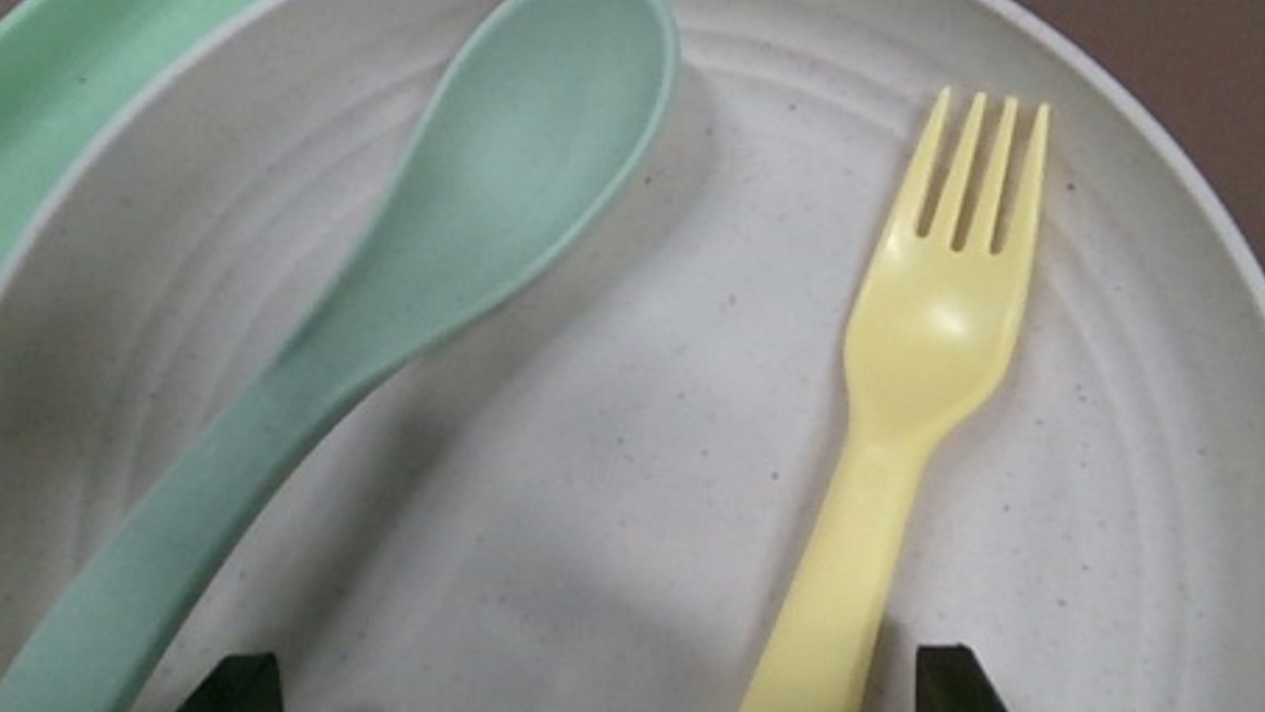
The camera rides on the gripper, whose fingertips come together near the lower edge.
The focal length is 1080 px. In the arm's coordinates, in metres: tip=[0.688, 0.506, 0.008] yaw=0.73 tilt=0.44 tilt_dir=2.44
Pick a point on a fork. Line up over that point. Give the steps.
Fork: at (945, 286)
Going straight down, the gripper lands at: (606, 699)
Offset right in the picture ≈ 0.054 m
Offset up in the picture ≈ 0.060 m
Picture right, in the arm's axes = (cos(yaw), sin(yaw)) = (cos(0.73), sin(0.73)) = (0.745, 0.667)
Picture up, in the arm's axes = (-sin(yaw), cos(yaw)) = (-0.667, 0.745)
Move = offset right × picture right + offset up × picture up = 0.054 × (0.745, 0.667) + 0.060 × (-0.667, 0.745) = (0.000, 0.081) m
Goal = tip + move = (0.688, 0.506) + (0.000, 0.081) = (0.688, 0.587) m
Length of the move = √(0.000² + 0.081²) = 0.081 m
Lined up before moving (within 0.02 m)? 0.081 ≥ 0.02, so no
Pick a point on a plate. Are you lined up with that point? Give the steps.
Plate: at (512, 587)
Going straight down, the gripper lands at: (606, 699)
Offset right in the picture ≈ -0.015 m
Offset up in the picture ≈ 0.016 m
Picture right, in the arm's axes = (cos(yaw), sin(yaw)) = (cos(0.73), sin(0.73)) = (0.745, 0.667)
Picture up, in the arm's axes = (-sin(yaw), cos(yaw)) = (-0.667, 0.745)
Move = offset right × picture right + offset up × picture up = -0.015 × (0.745, 0.667) + 0.016 × (-0.667, 0.745) = (-0.022, 0.002) m
Goal = tip + move = (0.688, 0.506) + (-0.022, 0.002) = (0.666, 0.508) m
Length of the move = √((-0.022)² + 0.002²) = 0.022 m
Lined up (within 0.02 m)? 0.022 ≥ 0.02, so no
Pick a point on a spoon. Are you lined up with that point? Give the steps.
Spoon: at (548, 104)
Going straight down, the gripper lands at: (606, 699)
Offset right in the picture ≈ -0.009 m
Offset up in the picture ≈ 0.092 m
Picture right, in the arm's axes = (cos(yaw), sin(yaw)) = (cos(0.73), sin(0.73)) = (0.745, 0.667)
Picture up, in the arm's axes = (-sin(yaw), cos(yaw)) = (-0.667, 0.745)
Move = offset right × picture right + offset up × picture up = -0.009 × (0.745, 0.667) + 0.092 × (-0.667, 0.745) = (-0.068, 0.063) m
Goal = tip + move = (0.688, 0.506) + (-0.068, 0.063) = (0.620, 0.569) m
Length of the move = √((-0.068)² + 0.063²) = 0.093 m
Lined up (within 0.02 m)? 0.093 ≥ 0.02, so no
